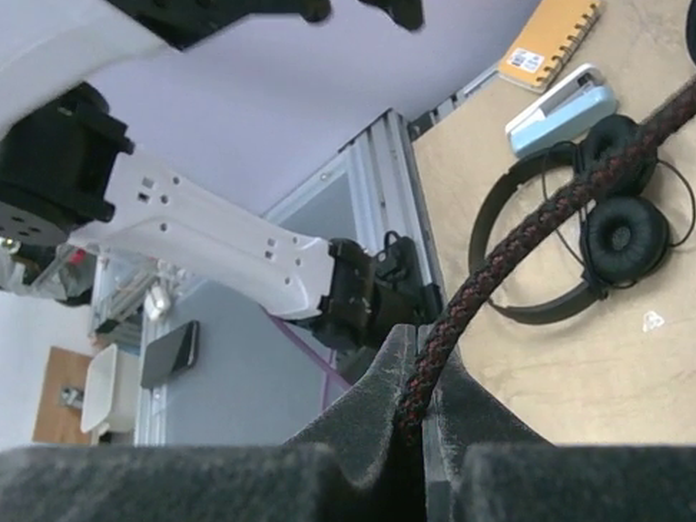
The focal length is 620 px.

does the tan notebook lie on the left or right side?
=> right
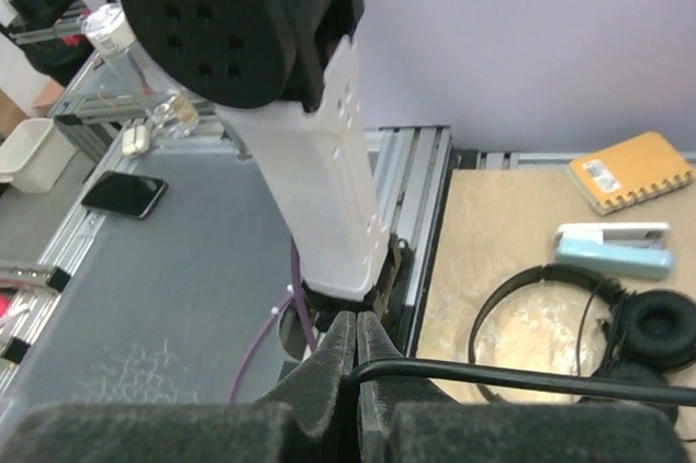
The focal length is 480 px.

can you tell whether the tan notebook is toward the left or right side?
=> right
